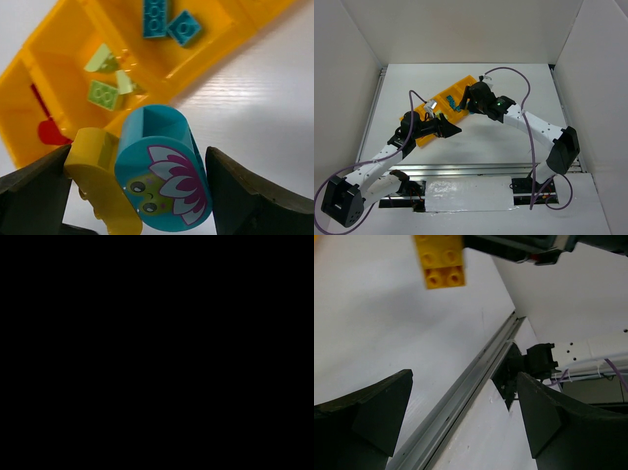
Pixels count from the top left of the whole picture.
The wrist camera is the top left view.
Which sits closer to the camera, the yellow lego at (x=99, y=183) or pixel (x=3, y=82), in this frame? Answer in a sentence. In this photo, of the yellow lego at (x=99, y=183) and pixel (x=3, y=82), the one closer to the camera is the yellow lego at (x=99, y=183).
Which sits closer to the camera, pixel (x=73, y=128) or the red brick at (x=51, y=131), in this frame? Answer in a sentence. In this photo, of pixel (x=73, y=128) and the red brick at (x=51, y=131), the one closer to the camera is pixel (x=73, y=128).
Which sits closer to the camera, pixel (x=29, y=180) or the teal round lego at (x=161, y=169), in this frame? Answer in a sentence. In this photo, of pixel (x=29, y=180) and the teal round lego at (x=161, y=169), the one closer to the camera is pixel (x=29, y=180).
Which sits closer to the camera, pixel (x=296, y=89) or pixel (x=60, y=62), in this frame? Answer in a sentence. In this photo, of pixel (x=296, y=89) and pixel (x=60, y=62), the one closer to the camera is pixel (x=296, y=89).
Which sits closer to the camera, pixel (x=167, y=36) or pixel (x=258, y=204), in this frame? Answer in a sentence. In this photo, of pixel (x=167, y=36) and pixel (x=258, y=204), the one closer to the camera is pixel (x=258, y=204).
